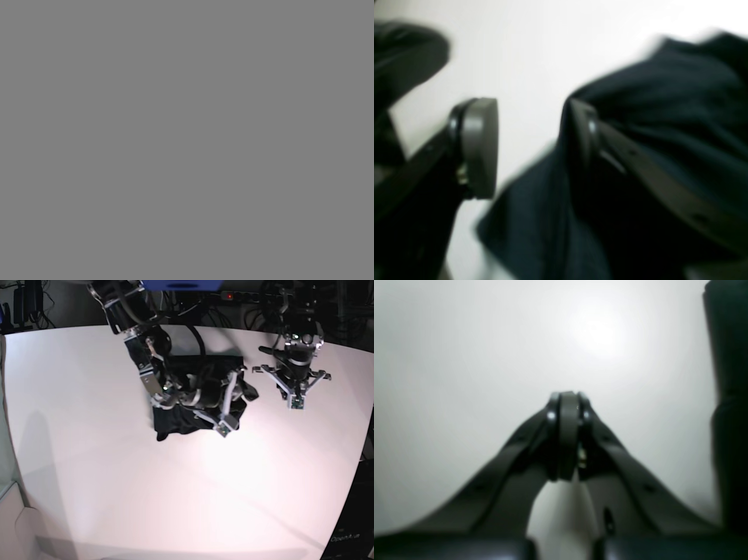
Operator: Checking: how far is the surface at <512, 104> from my camera right now? A rough figure will do.
Robot: 0.20 meters
Operator: Has the surface at <644, 58> got more than 0.1 meters of space between it and the camera? Answer yes or no.
Robot: yes
Operator: What is the range offset of the surface at <437, 92> behind the surface at <591, 21>? A rough figure will do.
Robot: 0.06 meters
